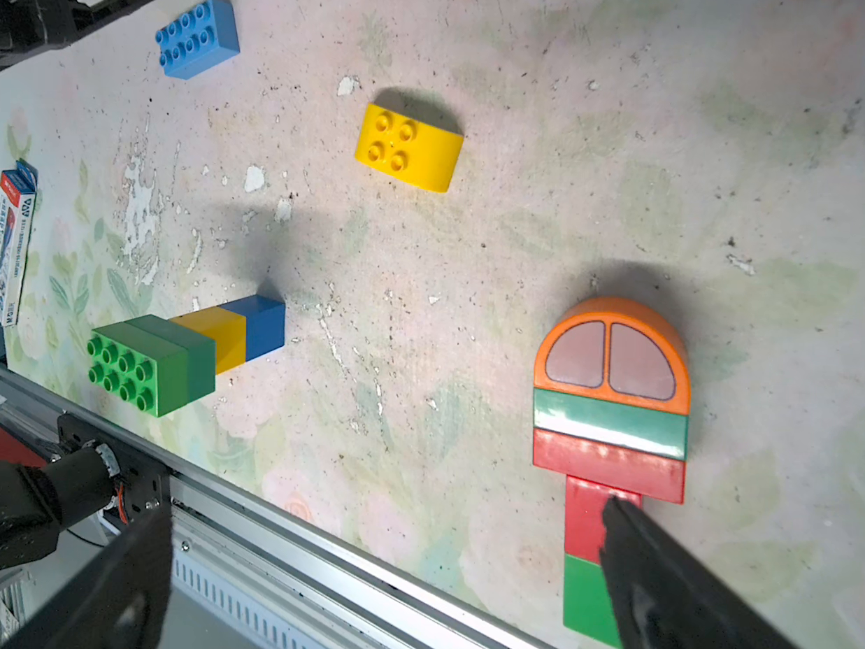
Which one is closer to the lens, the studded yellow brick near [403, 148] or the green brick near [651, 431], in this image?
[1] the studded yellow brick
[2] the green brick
2
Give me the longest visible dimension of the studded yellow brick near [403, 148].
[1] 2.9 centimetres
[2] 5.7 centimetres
2
